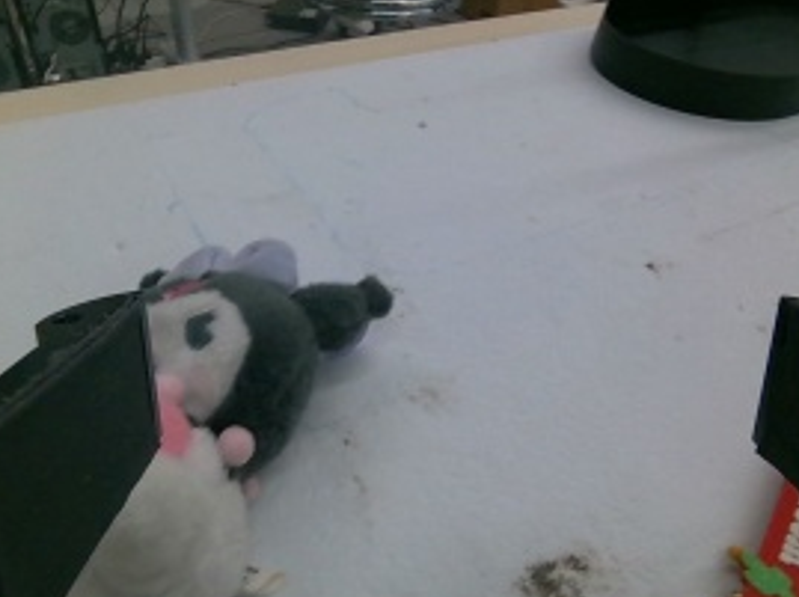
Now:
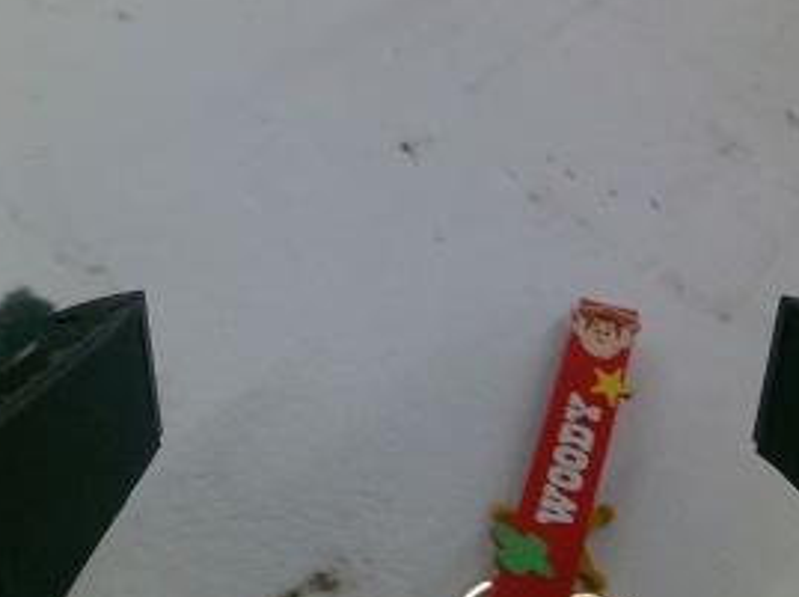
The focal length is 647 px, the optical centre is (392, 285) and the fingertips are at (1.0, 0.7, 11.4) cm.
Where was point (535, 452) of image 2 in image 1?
[774, 513]
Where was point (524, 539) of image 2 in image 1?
[769, 569]
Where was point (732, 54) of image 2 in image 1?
out of view
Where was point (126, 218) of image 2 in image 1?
[420, 260]
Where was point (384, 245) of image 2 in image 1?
[632, 331]
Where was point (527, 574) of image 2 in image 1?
out of view
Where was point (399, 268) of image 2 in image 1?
[644, 351]
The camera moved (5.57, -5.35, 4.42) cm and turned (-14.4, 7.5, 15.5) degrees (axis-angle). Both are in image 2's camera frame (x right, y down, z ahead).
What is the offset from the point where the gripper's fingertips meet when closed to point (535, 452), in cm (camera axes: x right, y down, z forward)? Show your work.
Match in image 1: (774, 513)
Lens distortion: small
With the camera's turn undone = (774, 513) rotated by (14.4, -7.5, -15.5) degrees = (678, 248)
Shift in y = 248 - 452 = -204 px
Pixels from centre = 248 - 285 = -37 px
Depth = (focal length * move down - pixels from centre * move ahead) / shift = (647 * (-5.35) - (-37) * 4.42) / (-204) = (-3461.45 - (-163.54)) / (-204) = -3297.91 / (-204) = 16.2 cm
Right of the camera = (x - centre x) * depth / focal length = (535 - 392) * 16.2 / 647 = 3.6 cm
Down from the camera = (y - centre y) * depth / focal length = (452 - 285) * 16.2 / 647 = 4.2 cm
From the fingertips = (right, down, depth) - fingertips = (3.6, 4.2, 16.2) - (1.0, 0.7, 11.4) = (2.6, 3.5, 4.8) cm
Would closing now pinch that exact spot? no
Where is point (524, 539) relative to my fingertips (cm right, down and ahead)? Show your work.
Match in image 1: (769, 569)
Lens distortion: small
With the camera's turn undone = (769, 569) rotated by (14.4, -7.5, -15.5) degrees = (681, 296)
Shift in y = 296 - 539 = -243 px
Pixels from centre = 296 - 285 = 11 px
Depth = (focal length * move down - pixels from centre * move ahead) / shift = (647 * (-5.35) - 11 * 4.42) / (-243) = (-3461.45 - 48.62) / (-243) = -3510.07 / (-243) = 14.4 cm
Right of the camera = (x - centre x) * depth / focal length = (524 - 392) * 14.4 / 647 = 2.9 cm
Down from the camera = (y - centre y) * depth / focal length = (539 - 285) * 14.4 / 647 = 5.7 cm
From the fingertips = (right, down, depth) - fingertips = (2.9, 5.7, 14.4) - (1.0, 0.7, 11.4) = (1.9, 5.0, 3.0) cm
Would closing now pinch that exact spot? no
